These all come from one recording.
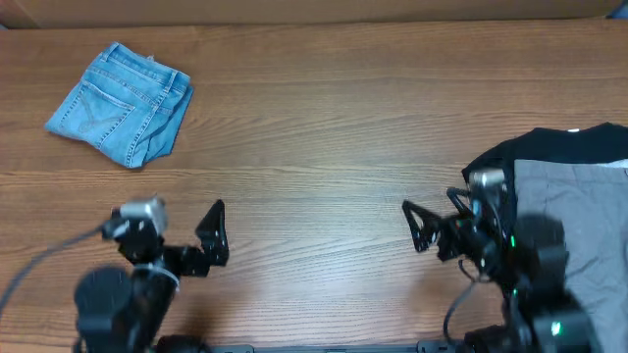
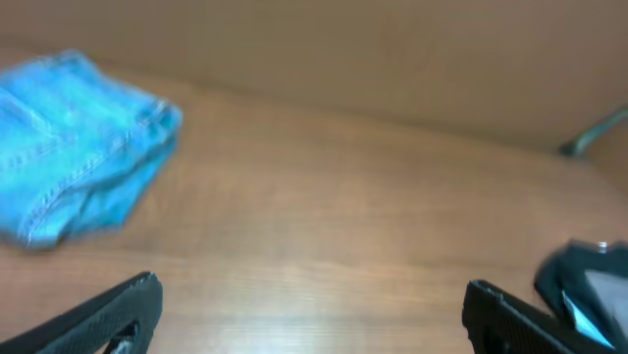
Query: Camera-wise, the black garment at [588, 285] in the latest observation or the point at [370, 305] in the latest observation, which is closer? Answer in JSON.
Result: {"answer": "point at [370, 305] in the latest observation"}
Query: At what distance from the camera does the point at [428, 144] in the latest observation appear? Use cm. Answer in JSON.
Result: {"answer_cm": 73.7}
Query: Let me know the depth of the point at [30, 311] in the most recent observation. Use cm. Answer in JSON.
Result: {"answer_cm": 30.6}
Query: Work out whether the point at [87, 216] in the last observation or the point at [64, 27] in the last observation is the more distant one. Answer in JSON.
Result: {"answer": "point at [64, 27] in the last observation"}
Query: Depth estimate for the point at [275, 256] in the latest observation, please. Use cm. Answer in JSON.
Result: {"answer_cm": 42.7}
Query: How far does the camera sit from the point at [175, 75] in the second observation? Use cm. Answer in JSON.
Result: {"answer_cm": 61.5}
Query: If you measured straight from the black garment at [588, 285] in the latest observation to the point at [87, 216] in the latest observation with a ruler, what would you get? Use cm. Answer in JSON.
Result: {"answer_cm": 76.4}
